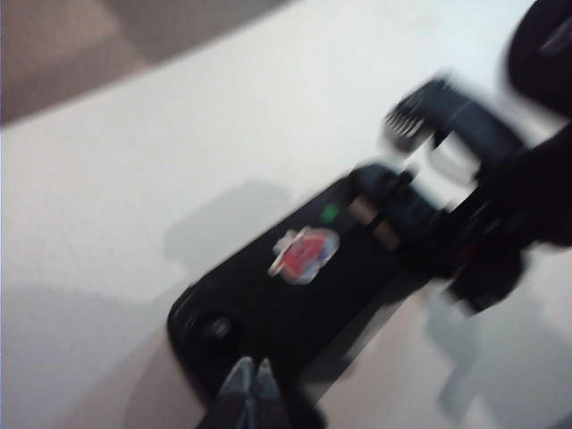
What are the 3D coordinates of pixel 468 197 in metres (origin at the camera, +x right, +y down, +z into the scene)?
(0.111, -0.011, 0.258)

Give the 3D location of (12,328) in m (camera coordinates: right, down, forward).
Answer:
(-0.157, 0.063, 0.227)

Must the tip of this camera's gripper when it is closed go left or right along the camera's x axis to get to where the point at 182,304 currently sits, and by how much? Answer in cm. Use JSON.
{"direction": "left", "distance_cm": 5.2}

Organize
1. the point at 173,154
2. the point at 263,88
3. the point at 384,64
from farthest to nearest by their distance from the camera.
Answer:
the point at 384,64 > the point at 263,88 > the point at 173,154

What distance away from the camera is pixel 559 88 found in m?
0.20

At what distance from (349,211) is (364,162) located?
0.08 meters

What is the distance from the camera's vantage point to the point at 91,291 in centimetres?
24.8

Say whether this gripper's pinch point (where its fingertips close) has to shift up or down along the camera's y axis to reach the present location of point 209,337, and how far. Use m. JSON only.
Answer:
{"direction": "down", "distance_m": 0.027}

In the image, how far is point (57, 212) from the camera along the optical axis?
261 millimetres

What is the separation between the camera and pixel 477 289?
0.23 meters

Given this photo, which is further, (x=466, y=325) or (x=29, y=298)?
(x=466, y=325)

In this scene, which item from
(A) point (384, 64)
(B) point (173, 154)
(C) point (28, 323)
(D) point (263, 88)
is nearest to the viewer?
(C) point (28, 323)

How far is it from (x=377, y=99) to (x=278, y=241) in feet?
0.68

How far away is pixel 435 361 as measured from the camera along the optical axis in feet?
0.97

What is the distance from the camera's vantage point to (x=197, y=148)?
313mm

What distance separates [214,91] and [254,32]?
0.09 metres

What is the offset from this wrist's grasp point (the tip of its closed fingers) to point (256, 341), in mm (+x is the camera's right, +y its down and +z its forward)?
(-12, 32, 131)

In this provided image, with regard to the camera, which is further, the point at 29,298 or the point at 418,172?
the point at 418,172

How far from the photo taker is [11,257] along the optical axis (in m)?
0.24

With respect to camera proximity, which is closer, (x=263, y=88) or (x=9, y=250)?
(x=9, y=250)

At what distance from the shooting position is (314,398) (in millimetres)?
258

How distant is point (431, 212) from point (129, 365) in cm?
22.2

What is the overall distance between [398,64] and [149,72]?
9.90 inches

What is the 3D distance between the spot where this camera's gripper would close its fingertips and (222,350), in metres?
0.13

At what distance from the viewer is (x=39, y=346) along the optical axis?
0.747ft

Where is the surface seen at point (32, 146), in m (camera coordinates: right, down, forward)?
(-0.175, -0.047, 0.274)

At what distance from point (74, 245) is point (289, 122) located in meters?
0.19
